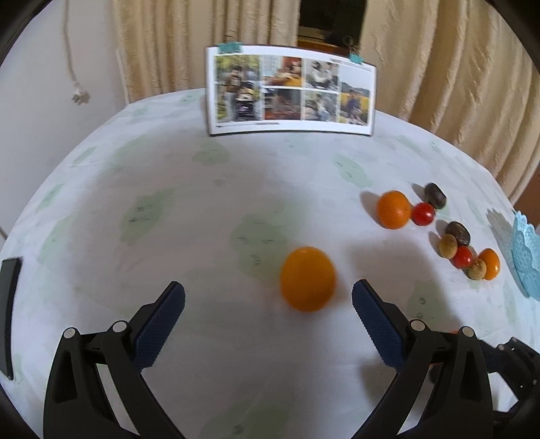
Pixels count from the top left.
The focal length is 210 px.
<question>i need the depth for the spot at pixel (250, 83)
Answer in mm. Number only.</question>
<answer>253</answer>
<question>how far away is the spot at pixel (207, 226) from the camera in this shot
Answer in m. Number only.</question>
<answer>0.179</answer>
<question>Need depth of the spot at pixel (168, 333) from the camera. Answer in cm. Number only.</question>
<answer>8.3</answer>
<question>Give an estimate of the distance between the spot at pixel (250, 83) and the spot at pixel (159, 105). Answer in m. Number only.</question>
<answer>0.274</answer>
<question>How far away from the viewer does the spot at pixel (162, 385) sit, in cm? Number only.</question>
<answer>9.2</answer>
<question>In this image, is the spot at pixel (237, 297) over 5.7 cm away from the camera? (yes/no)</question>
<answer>Yes.</answer>
